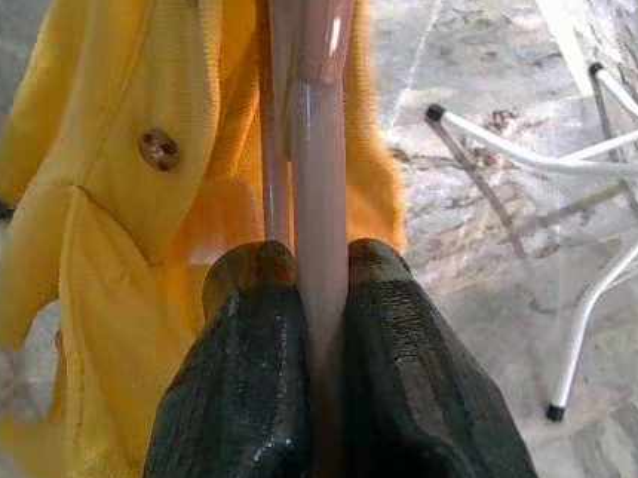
<question>Quick one: the spot at (319, 245) nearer the lens than the spot at (469, 279)?</question>
<answer>Yep.</answer>
<question>How much more remote from the camera is the spot at (459, 23) than the spot at (156, 70)? No need to be exact.</question>
<answer>1.05 m.</answer>
<question>What distance separates the spot at (573, 290) from the camera? No need to be exact.</question>
<answer>1.12 m.</answer>
